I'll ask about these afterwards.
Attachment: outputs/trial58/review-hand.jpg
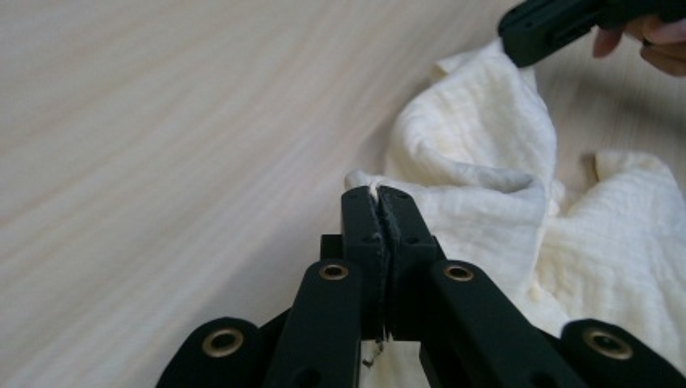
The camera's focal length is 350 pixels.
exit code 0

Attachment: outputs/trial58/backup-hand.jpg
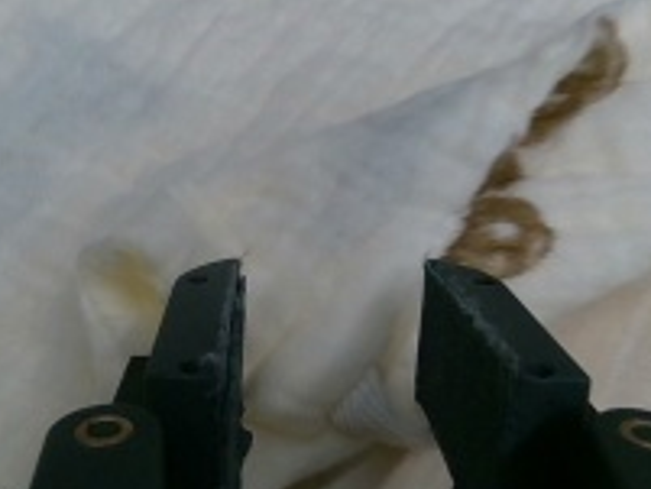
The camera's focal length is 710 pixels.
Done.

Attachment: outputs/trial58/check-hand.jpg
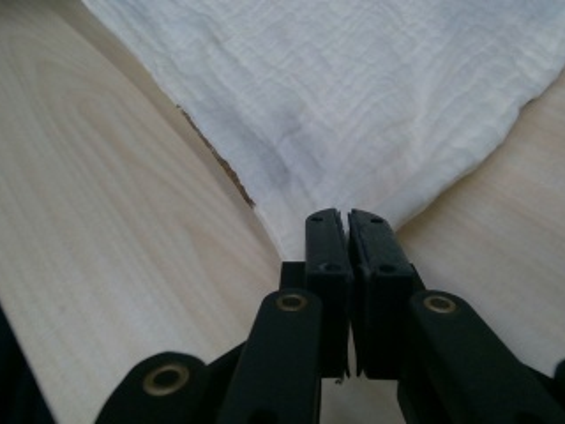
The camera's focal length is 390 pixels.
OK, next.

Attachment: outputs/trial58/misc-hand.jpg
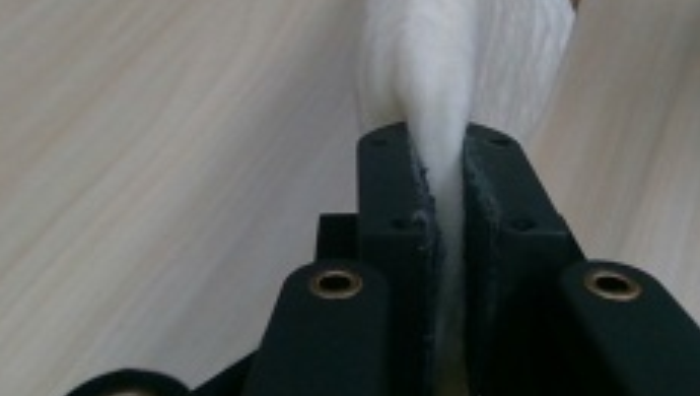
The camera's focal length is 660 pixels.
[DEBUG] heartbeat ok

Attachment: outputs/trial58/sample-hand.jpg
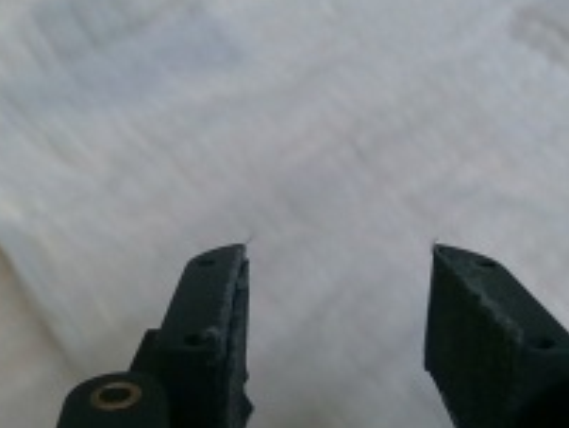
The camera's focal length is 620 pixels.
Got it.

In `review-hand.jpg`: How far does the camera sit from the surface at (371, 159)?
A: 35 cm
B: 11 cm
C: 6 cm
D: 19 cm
D
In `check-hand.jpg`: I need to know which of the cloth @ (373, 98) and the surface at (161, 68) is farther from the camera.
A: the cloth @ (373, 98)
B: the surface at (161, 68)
B
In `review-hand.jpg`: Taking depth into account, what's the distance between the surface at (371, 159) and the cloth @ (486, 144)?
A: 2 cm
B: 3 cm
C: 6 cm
C
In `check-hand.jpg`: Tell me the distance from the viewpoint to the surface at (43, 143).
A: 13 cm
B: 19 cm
B
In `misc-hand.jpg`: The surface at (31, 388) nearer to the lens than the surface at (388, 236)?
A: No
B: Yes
A
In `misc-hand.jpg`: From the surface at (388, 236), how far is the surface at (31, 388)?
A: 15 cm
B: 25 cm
B
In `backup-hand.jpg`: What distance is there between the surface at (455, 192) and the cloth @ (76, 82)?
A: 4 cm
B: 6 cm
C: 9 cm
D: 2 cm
C
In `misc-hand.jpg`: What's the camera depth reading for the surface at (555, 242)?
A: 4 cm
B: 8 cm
B
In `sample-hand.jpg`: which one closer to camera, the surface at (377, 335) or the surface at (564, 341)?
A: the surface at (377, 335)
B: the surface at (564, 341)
B
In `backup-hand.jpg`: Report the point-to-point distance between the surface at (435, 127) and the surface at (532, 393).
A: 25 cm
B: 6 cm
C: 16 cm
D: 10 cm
B
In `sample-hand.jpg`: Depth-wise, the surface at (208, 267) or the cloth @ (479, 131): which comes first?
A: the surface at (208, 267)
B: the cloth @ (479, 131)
A
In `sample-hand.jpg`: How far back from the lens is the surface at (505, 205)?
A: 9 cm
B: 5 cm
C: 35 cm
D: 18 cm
D
